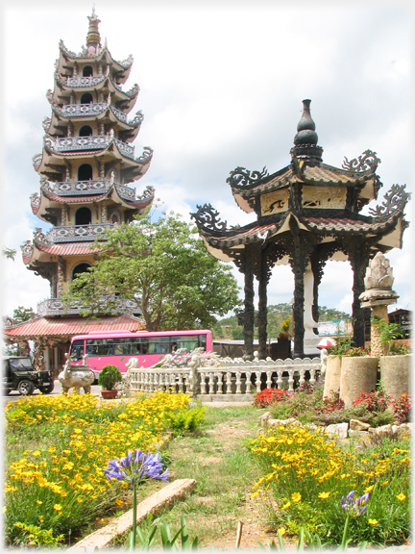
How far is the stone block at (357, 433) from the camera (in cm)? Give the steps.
Edge pixels: (348, 433), (367, 435)
Real span: about 29.3 cm
Apparent span = sqrt((367 - 348)^2 + (435 - 433)^2) = 19 px
Focal length: about 480 px
Distance = focal length * real span / apparent span = 480 * 29.3 / 19 = 740.2 cm
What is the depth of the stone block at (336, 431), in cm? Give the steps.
Edge pixels: (324, 430), (348, 430)
Real span: about 35.4 cm
Apparent span = 348 - 324 = 24 px
Distance = focal length * real span / apparent span = 480 * 35.4 / 24 = 708.0 cm
